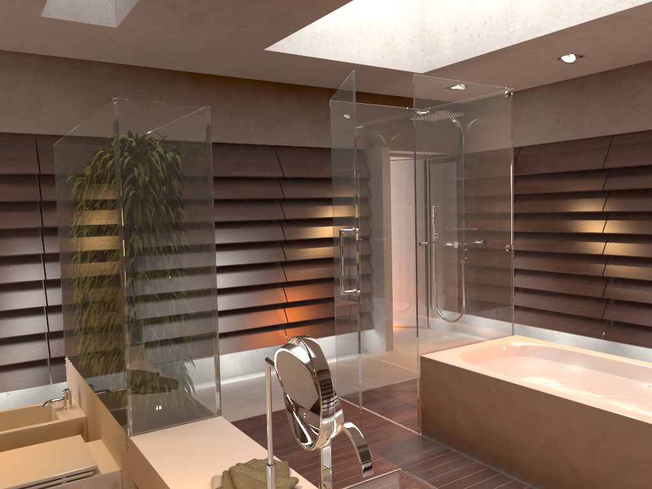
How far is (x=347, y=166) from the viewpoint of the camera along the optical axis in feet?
11.4

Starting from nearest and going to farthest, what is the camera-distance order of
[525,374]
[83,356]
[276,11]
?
[83,356], [276,11], [525,374]

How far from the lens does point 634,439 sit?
2372 millimetres

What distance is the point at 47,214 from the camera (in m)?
4.07

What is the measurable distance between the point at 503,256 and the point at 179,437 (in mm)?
2616

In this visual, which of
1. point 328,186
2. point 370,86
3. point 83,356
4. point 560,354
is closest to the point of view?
point 83,356

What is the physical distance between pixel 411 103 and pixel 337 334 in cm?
292

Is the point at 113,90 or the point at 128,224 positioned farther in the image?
the point at 113,90

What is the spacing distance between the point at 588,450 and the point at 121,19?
3.29m

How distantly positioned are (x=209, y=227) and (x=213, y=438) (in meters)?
0.77

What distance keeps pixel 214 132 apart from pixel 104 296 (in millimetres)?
2772

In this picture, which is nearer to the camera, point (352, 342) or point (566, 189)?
point (352, 342)

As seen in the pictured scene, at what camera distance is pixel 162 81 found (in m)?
4.52

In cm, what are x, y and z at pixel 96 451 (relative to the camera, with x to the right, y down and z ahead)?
(-95, 85, 233)

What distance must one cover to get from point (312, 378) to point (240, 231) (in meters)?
4.10

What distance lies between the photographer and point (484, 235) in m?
3.76

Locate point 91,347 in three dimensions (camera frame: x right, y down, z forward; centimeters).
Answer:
(-105, 46, 254)

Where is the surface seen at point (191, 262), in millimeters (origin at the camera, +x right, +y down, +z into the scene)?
(-504, 68, 2124)

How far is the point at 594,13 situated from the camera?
3.36 meters

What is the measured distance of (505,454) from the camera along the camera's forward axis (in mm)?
2950

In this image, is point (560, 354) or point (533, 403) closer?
point (533, 403)

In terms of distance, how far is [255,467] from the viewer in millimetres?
1736

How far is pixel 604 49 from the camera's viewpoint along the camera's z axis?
405 cm
